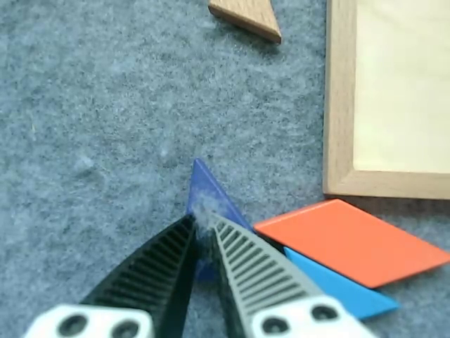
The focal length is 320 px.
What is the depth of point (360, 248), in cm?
11.8
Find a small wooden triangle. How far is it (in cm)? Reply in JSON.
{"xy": [254, 15], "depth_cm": 12.6}
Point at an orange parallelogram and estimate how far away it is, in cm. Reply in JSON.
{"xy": [366, 249], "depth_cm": 11.8}
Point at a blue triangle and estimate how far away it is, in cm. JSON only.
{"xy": [363, 302], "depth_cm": 11.7}
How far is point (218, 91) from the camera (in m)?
0.13
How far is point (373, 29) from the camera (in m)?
0.13
